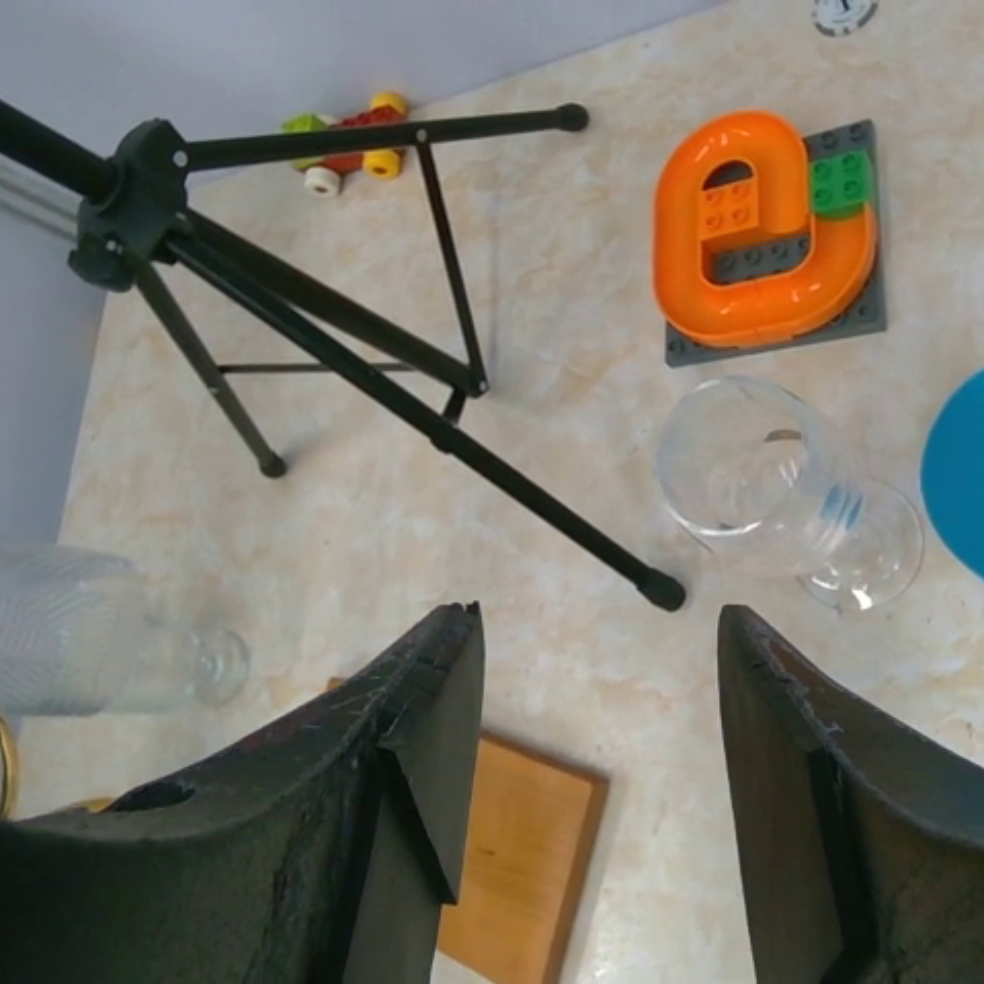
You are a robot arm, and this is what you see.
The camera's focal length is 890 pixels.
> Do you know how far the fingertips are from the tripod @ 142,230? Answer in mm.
312 millimeters.
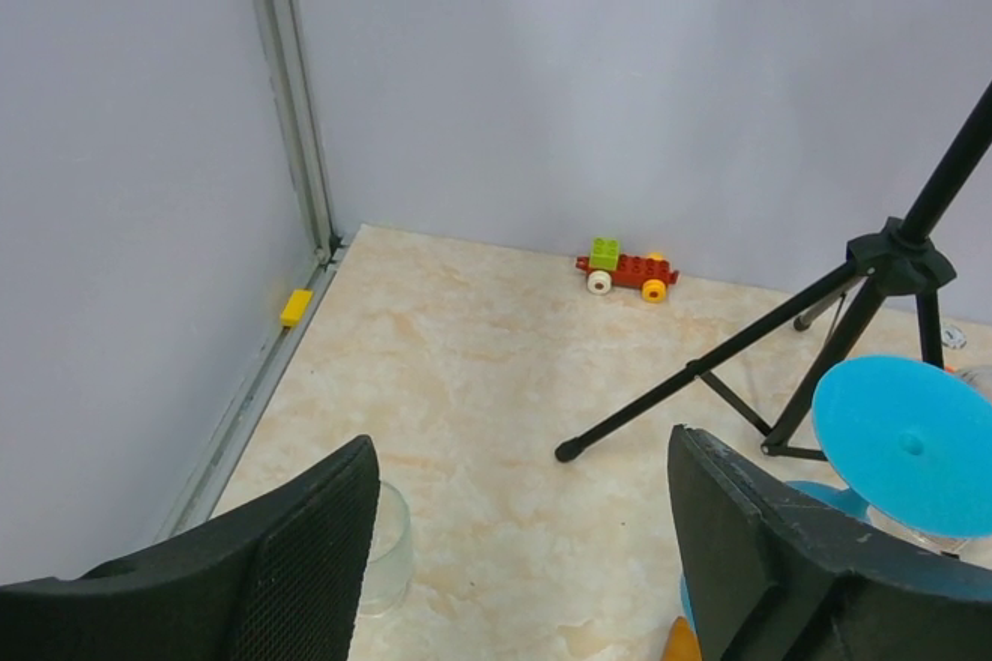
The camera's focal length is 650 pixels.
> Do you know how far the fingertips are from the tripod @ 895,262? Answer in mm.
366 millimeters.
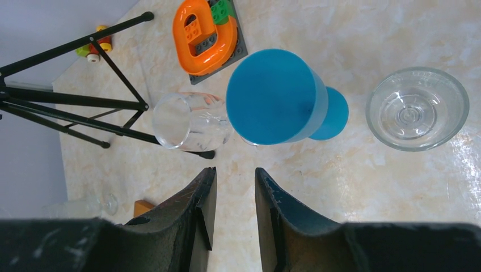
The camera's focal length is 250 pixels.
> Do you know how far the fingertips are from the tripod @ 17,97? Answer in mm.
365 millimeters.
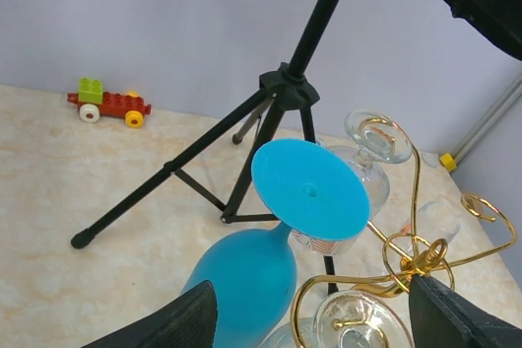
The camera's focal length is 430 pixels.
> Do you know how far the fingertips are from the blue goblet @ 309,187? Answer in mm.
106 millimeters.
